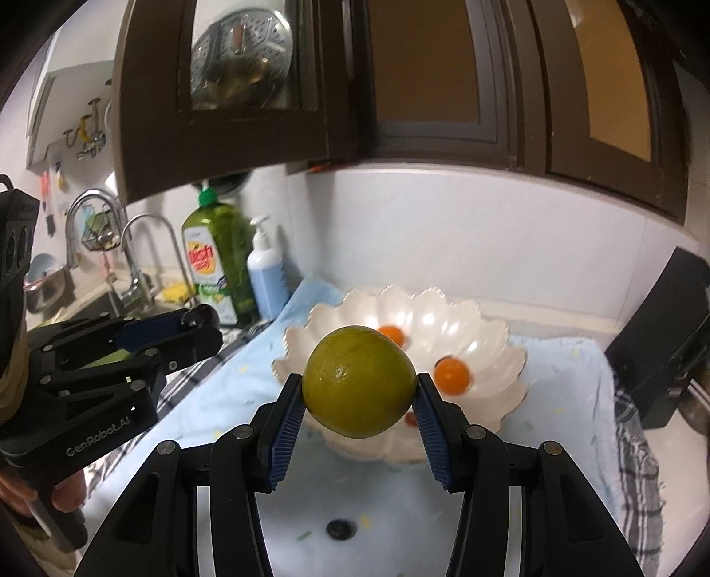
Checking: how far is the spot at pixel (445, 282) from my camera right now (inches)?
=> 15.9 inches
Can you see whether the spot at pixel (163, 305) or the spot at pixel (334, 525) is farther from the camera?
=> The spot at pixel (163, 305)
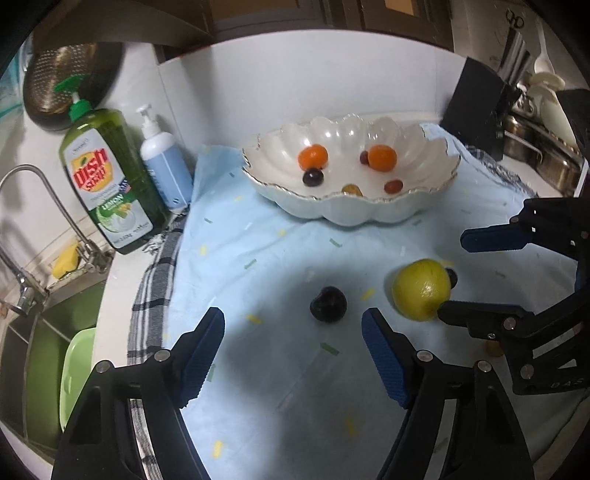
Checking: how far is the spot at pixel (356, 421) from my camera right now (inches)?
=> 4.5 inches
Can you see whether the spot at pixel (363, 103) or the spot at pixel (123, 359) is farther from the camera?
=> The spot at pixel (363, 103)
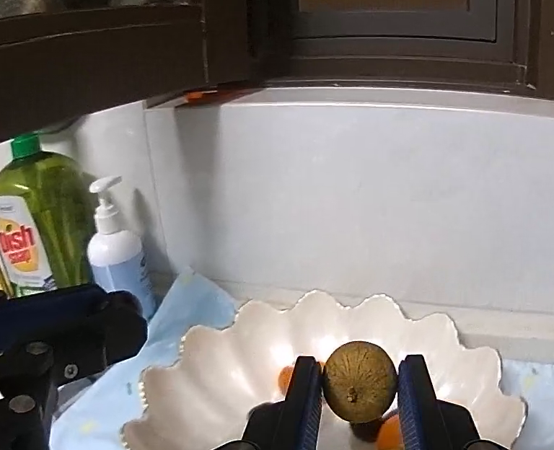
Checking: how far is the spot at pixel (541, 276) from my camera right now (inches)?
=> 13.6 inches
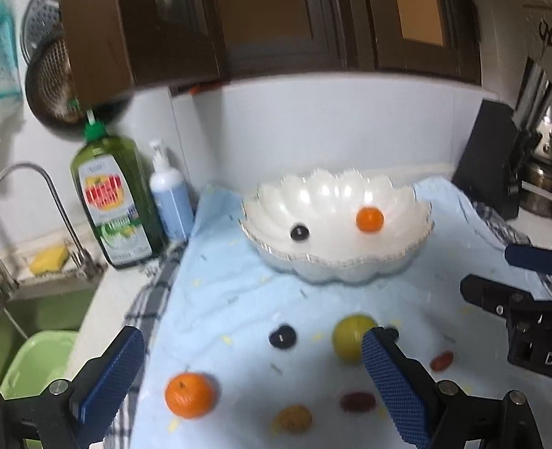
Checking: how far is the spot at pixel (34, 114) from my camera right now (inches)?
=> 13.4 inches
